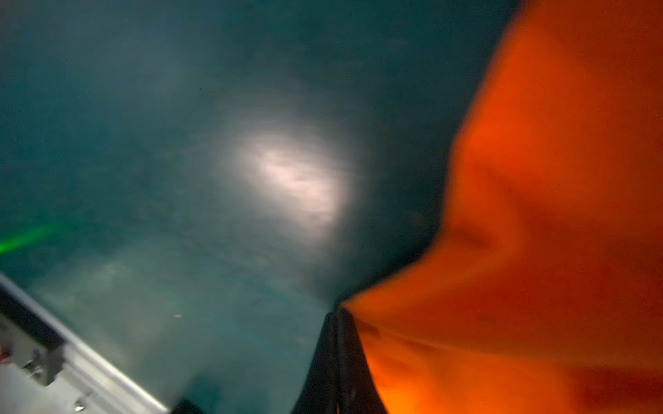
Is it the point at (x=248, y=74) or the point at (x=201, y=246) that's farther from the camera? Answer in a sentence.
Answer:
Of the point at (x=248, y=74) and the point at (x=201, y=246), the one farther from the camera is the point at (x=201, y=246).
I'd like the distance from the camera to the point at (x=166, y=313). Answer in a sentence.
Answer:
Relative to the camera, the point at (x=166, y=313) sits at a depth of 13.2cm.
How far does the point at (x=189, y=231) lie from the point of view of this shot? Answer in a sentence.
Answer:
The point at (x=189, y=231) lies at roughly 10.5cm from the camera.
